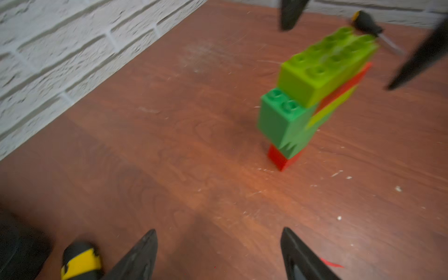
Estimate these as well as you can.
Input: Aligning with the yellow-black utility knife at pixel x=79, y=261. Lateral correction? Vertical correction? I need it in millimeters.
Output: 167 mm left / 112 mm down
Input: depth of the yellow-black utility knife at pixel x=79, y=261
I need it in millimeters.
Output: 185 mm
